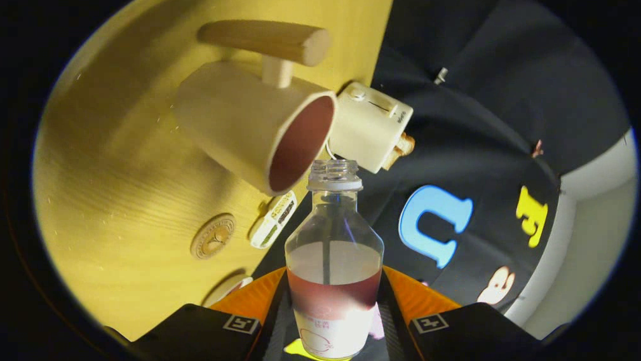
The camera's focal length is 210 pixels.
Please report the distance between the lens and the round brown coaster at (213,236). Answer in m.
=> I'd estimate 0.221 m.
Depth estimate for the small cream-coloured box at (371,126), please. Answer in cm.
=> The small cream-coloured box at (371,126) sits about 37.8 cm away.
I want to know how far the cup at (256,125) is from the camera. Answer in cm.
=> About 7.9 cm from the camera.
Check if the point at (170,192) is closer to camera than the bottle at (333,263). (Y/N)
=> N
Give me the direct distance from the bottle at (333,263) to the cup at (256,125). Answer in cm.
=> It comes to 8.3 cm.
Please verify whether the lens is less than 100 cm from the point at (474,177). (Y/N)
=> Y
